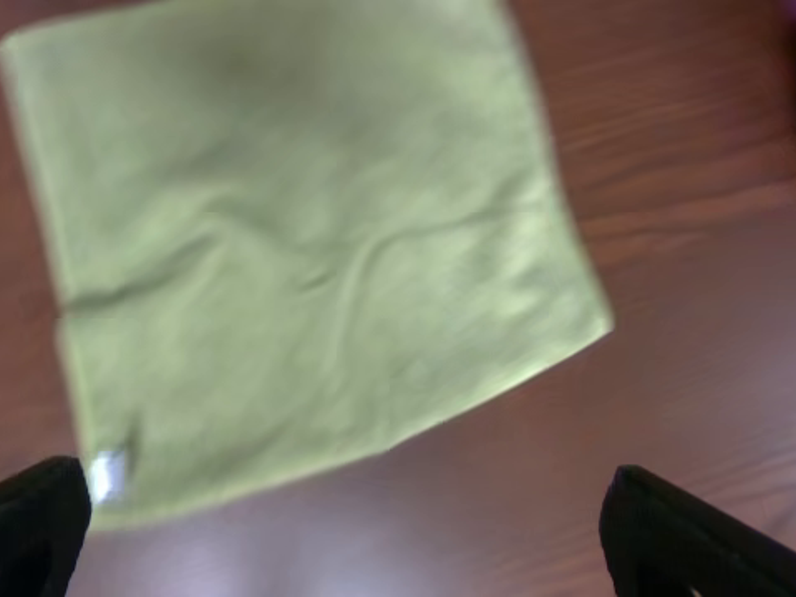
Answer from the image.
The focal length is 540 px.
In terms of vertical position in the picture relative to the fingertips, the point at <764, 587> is further down.
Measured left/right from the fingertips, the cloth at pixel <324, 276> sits 9 mm to the left.
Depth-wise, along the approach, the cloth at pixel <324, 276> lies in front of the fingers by 214 mm.
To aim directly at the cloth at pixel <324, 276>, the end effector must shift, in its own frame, down.
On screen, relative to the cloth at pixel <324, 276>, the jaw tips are lower.
